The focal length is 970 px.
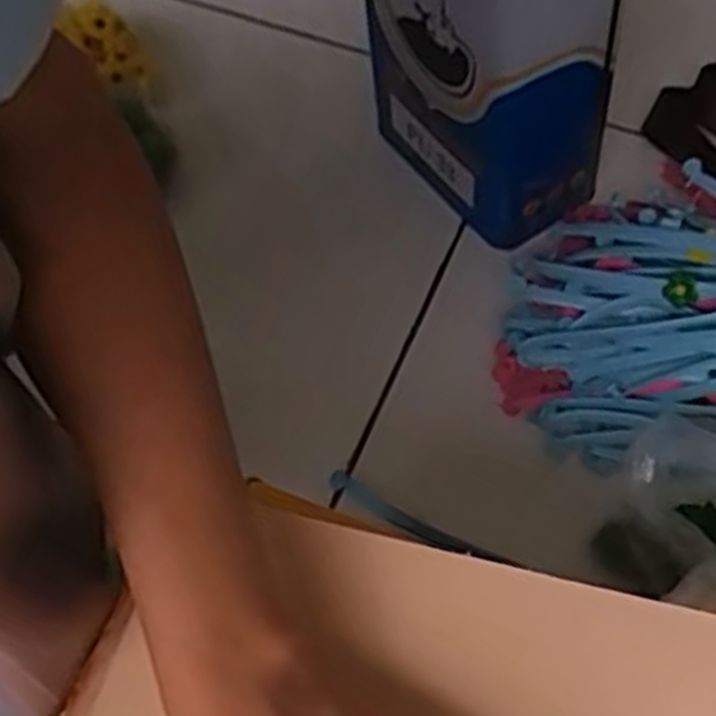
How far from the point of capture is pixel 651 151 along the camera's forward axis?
2.527 ft

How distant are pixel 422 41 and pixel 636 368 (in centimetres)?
25.3

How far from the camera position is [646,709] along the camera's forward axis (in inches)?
12.95

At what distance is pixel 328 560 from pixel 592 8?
1.356ft

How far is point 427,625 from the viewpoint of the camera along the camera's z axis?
35.8 cm

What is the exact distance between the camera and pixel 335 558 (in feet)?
1.224

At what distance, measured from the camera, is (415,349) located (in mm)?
858

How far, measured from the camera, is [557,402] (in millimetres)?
644

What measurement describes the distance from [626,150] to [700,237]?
189mm

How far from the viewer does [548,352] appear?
65.2 centimetres

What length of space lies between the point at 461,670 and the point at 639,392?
13.20 inches

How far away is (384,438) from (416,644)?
54.0 cm

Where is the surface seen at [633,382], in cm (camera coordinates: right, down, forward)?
(18.3, 1.5, 62.9)

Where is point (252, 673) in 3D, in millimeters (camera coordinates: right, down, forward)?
(-34, 101, 307)

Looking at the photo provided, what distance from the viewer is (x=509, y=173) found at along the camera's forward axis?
700 millimetres

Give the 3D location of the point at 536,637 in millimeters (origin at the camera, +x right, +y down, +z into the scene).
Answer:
(67, 105, 350)

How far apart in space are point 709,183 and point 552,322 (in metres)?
0.155

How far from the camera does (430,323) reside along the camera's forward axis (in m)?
0.840
